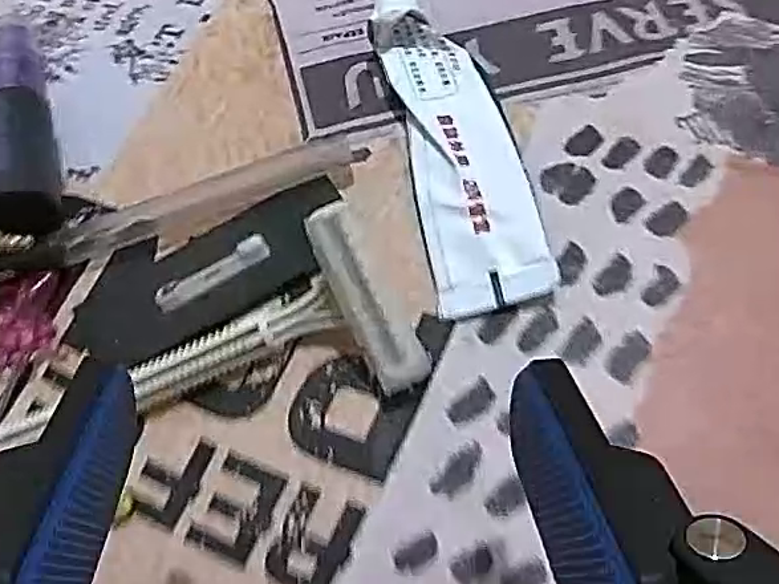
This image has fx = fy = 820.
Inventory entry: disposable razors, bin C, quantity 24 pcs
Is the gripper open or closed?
The gripper is open.

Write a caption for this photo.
An open gripper reaches over a patterned cloth scattered with toiletries and other small items.

Would you mind estimating how wide the flattened white tube at pixel (459,163) is? No need to be exact.
3 centimeters

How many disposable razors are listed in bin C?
Bin C is listed as holding 24 pcs of disposable razors.

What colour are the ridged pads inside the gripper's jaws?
Blue

